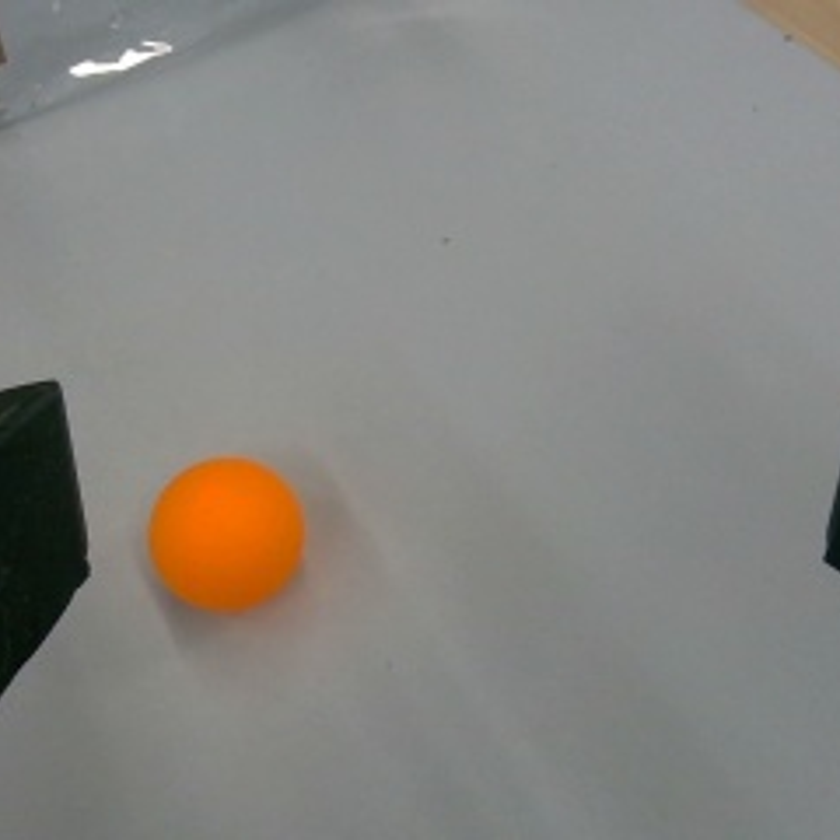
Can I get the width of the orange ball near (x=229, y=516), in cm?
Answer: 3.8 centimetres
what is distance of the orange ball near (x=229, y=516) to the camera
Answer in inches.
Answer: 7.4 inches
